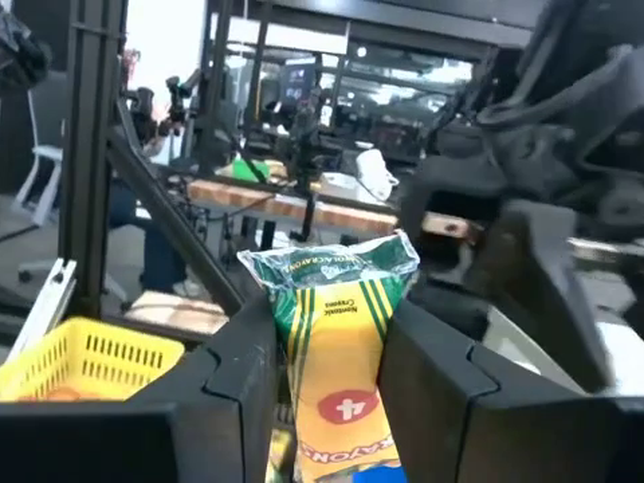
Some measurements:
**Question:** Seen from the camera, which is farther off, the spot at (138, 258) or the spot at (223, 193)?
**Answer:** spot at (138, 258)

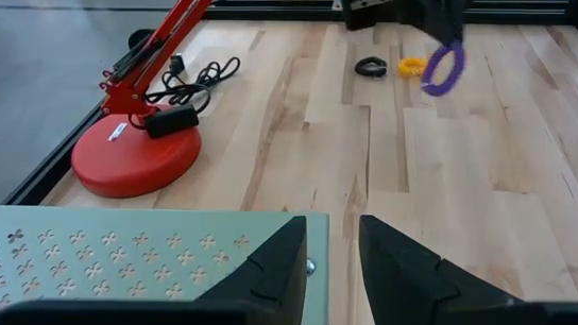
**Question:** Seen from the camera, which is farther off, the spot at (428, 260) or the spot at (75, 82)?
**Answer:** spot at (75, 82)

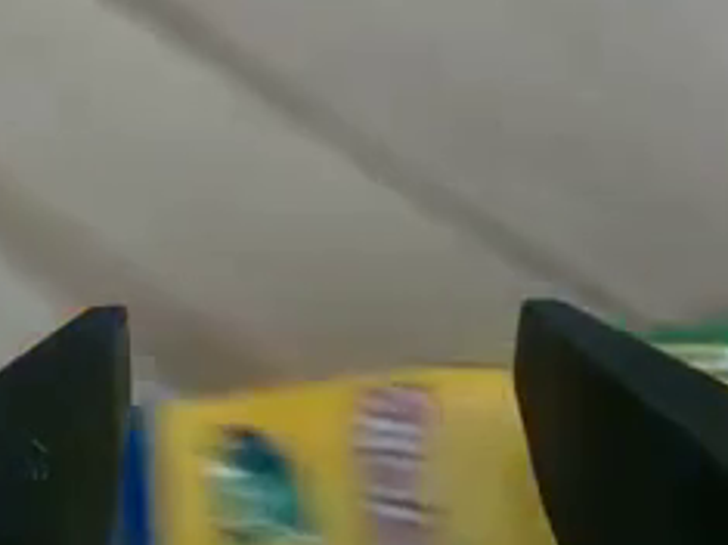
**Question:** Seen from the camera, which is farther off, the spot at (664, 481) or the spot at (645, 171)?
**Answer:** spot at (645, 171)

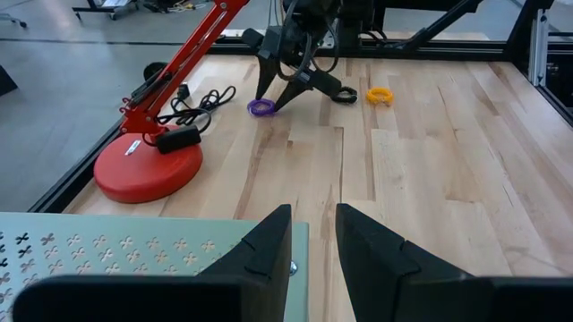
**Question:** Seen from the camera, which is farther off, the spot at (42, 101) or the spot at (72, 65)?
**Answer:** spot at (72, 65)

